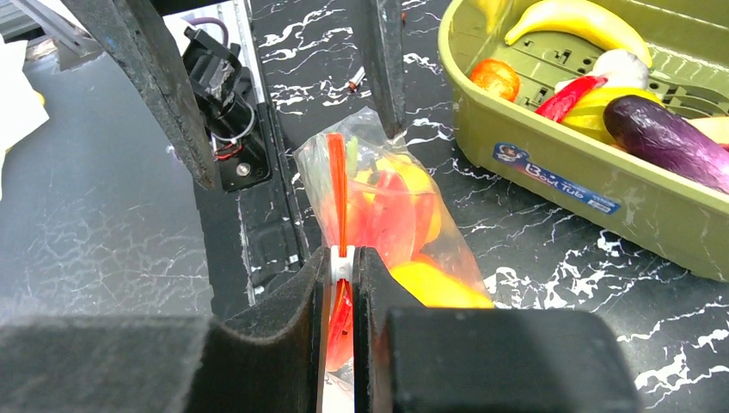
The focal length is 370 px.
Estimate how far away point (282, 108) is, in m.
0.531
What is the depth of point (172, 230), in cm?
49.6
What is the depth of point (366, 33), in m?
0.131
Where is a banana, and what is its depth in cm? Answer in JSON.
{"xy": [578, 17], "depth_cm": 43.3}
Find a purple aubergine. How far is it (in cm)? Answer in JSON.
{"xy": [654, 133], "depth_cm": 32.2}
